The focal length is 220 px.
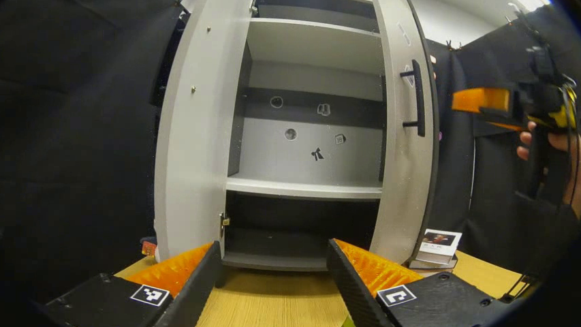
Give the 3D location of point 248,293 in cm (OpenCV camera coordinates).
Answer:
(-10.3, 38.2, 46.7)

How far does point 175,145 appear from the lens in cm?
17.9

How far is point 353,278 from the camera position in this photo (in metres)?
0.097

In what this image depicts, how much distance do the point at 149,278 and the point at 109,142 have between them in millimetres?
909

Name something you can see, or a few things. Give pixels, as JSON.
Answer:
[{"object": "table", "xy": [263, 321]}, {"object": "black handle", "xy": [419, 98]}]

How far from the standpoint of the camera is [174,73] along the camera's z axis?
0.537 feet

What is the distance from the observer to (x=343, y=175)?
73.0cm

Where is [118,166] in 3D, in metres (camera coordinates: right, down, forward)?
(-0.740, 0.031, 0.738)

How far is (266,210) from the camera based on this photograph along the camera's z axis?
2.325 feet

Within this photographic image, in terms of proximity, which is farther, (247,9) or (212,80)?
(247,9)

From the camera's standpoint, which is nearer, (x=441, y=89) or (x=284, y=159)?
(x=284, y=159)

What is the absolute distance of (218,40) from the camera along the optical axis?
24.6cm

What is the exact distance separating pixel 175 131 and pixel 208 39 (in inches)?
5.36

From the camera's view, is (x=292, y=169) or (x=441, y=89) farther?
(x=441, y=89)

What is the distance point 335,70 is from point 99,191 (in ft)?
3.453

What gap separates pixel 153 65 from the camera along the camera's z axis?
901 mm

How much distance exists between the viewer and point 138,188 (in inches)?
34.87

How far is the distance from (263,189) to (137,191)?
823 millimetres
